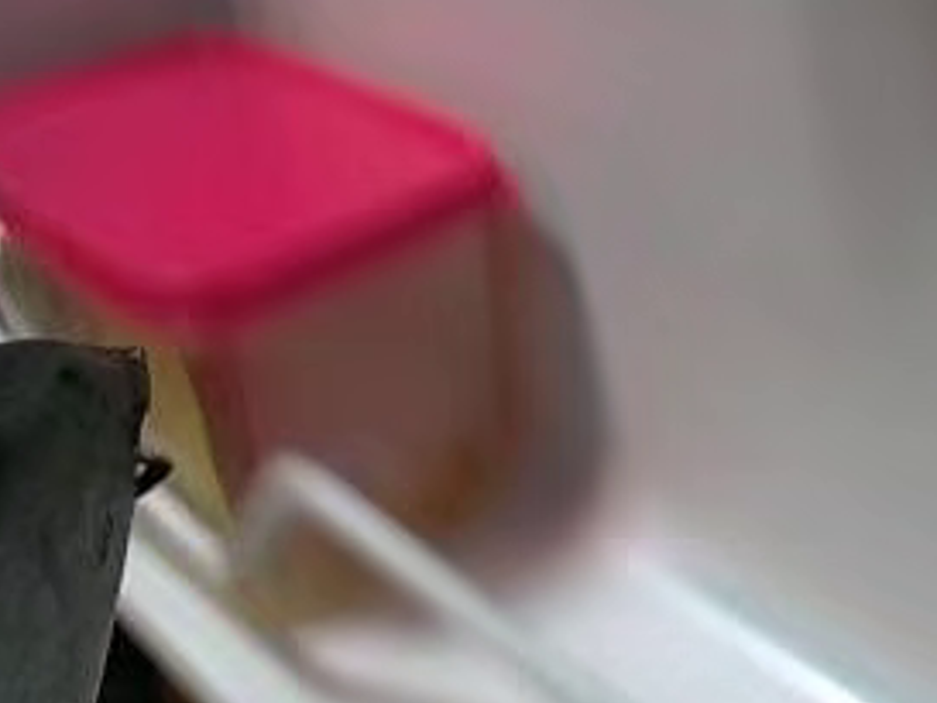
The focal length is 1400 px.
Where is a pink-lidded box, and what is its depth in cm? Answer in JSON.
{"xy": [279, 279], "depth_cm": 19.5}
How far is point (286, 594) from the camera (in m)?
0.21
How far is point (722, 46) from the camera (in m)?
0.18
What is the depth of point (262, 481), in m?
0.20
